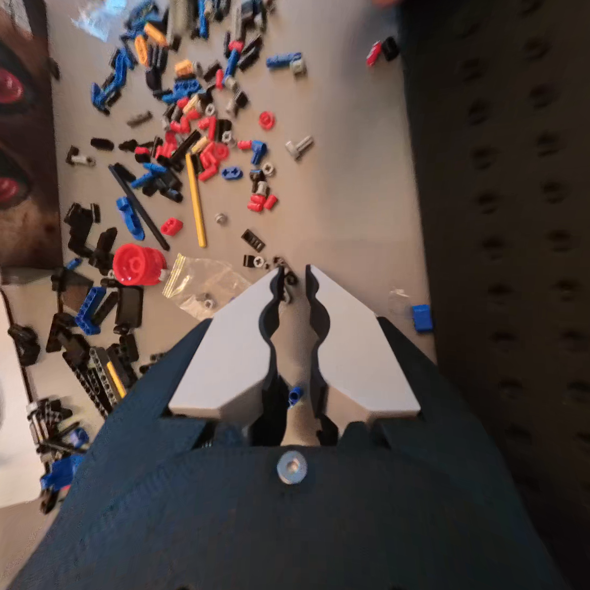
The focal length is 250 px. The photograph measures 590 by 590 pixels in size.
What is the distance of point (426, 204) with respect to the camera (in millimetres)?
132

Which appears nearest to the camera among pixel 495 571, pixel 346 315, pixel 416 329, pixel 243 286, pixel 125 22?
pixel 495 571

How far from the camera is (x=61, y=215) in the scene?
232mm

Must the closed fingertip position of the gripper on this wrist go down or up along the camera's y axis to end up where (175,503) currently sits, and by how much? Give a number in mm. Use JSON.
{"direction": "down", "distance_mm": 53}

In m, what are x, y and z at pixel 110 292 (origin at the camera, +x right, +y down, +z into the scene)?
(-0.160, -0.002, 0.215)

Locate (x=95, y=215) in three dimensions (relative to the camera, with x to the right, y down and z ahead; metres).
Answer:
(-0.172, -0.068, 0.214)

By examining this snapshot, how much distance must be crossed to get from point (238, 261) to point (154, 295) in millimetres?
80

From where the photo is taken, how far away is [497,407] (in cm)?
11.6

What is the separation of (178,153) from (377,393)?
205 millimetres

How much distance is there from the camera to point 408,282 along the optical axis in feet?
0.47

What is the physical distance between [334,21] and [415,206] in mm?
130

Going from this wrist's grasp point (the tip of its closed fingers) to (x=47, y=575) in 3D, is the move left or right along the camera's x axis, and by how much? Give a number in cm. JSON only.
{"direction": "left", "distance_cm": 3.9}

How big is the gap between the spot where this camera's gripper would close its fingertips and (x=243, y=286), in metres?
0.04

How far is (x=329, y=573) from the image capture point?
1.47 inches

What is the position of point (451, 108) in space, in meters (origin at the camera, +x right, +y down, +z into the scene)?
(0.077, -0.092, 0.122)

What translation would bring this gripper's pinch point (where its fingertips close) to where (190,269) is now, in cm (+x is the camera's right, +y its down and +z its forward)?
(-7.9, -0.4, 3.5)

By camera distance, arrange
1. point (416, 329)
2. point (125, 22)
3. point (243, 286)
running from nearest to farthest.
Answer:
point (416, 329) → point (243, 286) → point (125, 22)

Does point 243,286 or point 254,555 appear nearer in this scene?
point 254,555

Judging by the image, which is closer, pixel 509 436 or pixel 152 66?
pixel 509 436

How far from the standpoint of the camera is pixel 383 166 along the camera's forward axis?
148mm

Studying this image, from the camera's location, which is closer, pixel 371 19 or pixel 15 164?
pixel 371 19

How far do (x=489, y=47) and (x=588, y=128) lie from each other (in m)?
0.06

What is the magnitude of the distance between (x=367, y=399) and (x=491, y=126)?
138mm

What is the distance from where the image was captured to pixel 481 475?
0.168ft

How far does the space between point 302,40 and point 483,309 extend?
0.650 ft

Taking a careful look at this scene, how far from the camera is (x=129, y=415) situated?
0.06 meters

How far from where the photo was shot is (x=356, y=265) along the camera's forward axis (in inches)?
6.02
